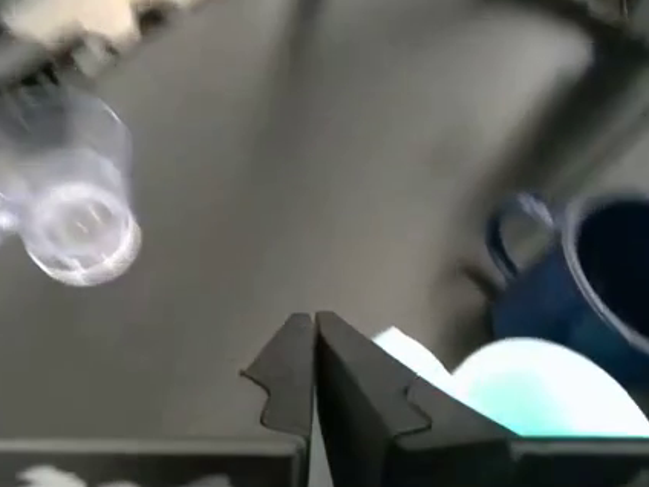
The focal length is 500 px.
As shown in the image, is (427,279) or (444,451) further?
(427,279)

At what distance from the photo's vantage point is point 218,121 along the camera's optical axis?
373mm

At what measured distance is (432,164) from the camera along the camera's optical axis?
397 mm

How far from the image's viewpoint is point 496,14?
1.720 ft

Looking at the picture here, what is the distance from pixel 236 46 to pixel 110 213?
0.749ft

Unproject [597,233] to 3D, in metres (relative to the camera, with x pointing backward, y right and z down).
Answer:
(-0.303, 0.155, -0.006)

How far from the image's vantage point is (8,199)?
220mm

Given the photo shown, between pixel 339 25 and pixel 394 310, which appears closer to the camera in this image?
pixel 394 310

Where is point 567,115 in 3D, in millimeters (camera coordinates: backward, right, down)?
(-458, 209, -111)

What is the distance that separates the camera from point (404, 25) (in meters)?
0.486

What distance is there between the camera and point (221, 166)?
352 millimetres

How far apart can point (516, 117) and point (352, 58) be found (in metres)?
0.149

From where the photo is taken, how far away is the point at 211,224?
0.325 metres

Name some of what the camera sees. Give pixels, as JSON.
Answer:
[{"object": "turquoise mug", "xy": [551, 391]}]

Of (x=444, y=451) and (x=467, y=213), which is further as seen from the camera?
(x=467, y=213)

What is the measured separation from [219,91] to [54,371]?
0.803 ft

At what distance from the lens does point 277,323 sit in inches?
11.76

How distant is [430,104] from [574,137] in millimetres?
125
